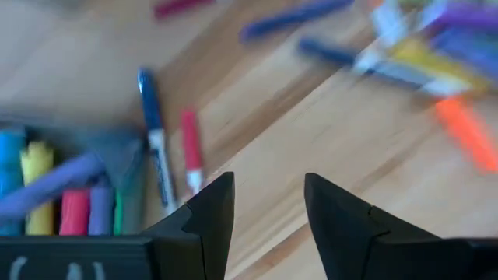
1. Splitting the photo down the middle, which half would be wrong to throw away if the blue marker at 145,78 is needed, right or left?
Left.
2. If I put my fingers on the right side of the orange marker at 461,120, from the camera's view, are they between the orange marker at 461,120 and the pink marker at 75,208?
No.
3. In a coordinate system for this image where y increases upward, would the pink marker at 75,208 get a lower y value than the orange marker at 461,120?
Yes.
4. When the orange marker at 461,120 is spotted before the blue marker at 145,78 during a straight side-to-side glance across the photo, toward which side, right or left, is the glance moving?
Left.
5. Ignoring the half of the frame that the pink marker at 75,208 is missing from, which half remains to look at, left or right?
Left.
